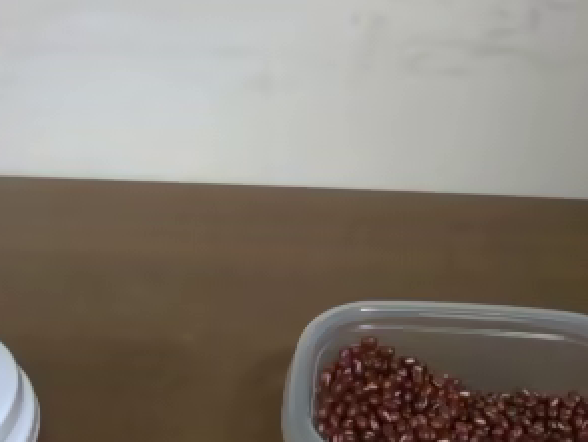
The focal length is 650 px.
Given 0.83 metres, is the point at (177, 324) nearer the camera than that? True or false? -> true
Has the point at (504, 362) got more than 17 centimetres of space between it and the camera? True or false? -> true
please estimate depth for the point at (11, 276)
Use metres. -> Approximately 0.481 metres.
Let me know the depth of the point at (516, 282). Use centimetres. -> It's roughly 48.0 centimetres from the lens.
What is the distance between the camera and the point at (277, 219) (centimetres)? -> It's about 56.9 centimetres away.
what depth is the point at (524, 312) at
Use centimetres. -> Close to 31.0 centimetres.
